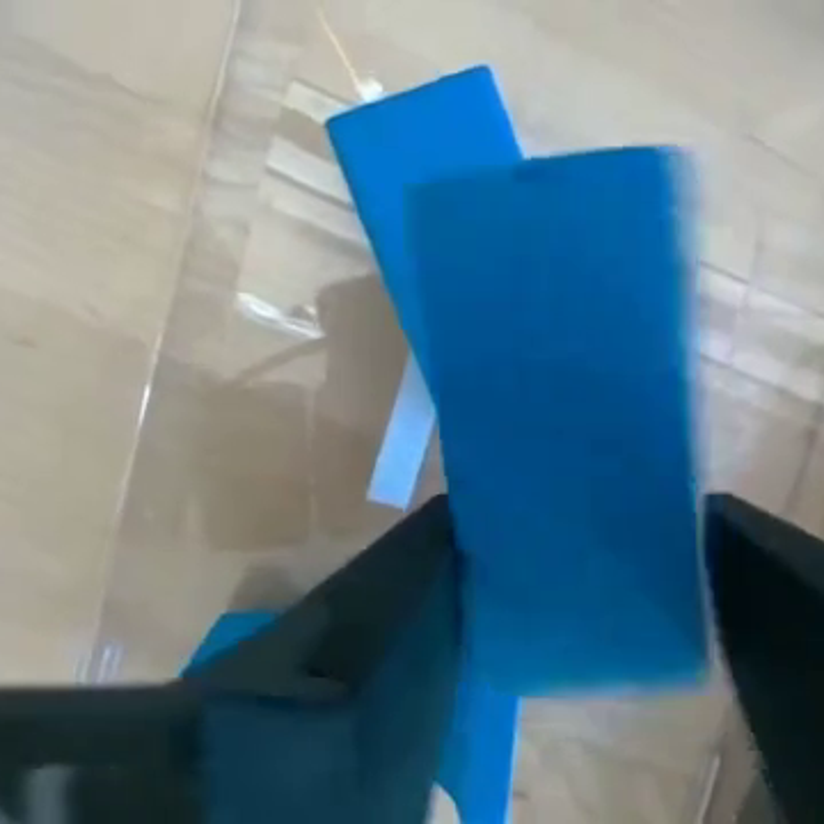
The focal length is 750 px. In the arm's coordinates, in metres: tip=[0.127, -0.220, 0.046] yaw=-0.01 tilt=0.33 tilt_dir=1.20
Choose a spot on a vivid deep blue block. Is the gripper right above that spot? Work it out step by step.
Vivid deep blue block: at (559, 413)
Spot straight below the gripper: (582, 537)
Error right in the image ≈ -0.007 m
Error up in the image ≈ 0.019 m
Image right, in the arm's axes = (cos(yaw), sin(yaw)) = (cos(-0.01), sin(-0.01)) = (1.000, -0.010)
Image up, in the arm's axes = (-sin(yaw), cos(yaw)) = (0.010, 1.000)
Move = error right · image right + error up · image up = -0.007 · (1.000, -0.010) + 0.019 · (0.010, 1.000) = (-0.007, 0.019) m
Goal = tip + move = (0.127, -0.220) + (-0.007, 0.019) = (0.120, -0.201) m
Length of the move = √((-0.007)² + 0.019²) = 0.02025 m
Lined up (within 0.02 m)? 0.02025 ≥ 0.02, so no
